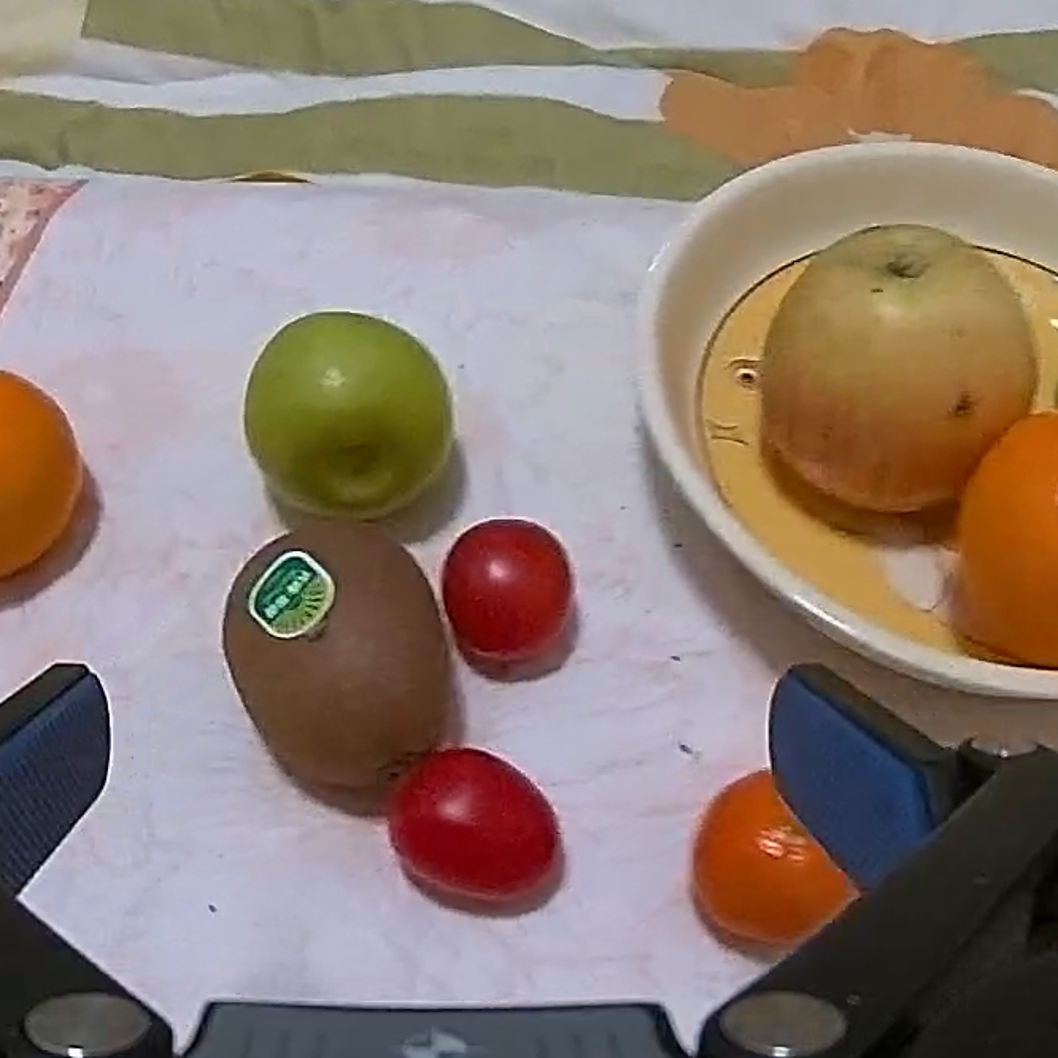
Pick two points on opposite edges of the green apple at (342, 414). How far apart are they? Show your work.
Actual size: about 5.1 cm
Endpoints: (243, 414), (451, 414)
Size in the image = 451 - 243 = 208 px
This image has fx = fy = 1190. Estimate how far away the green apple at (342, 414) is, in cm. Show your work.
Depth = focal length * actual size / size in the image = 1190 * 5.1 / 208 = 29.2 cm
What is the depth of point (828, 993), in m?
0.061
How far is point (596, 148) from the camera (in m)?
0.702
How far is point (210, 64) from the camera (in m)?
0.811
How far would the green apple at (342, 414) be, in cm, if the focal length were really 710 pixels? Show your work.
Depth = focal length * actual size / size in the image = 710 * 5.1 / 208 = 17.4 cm
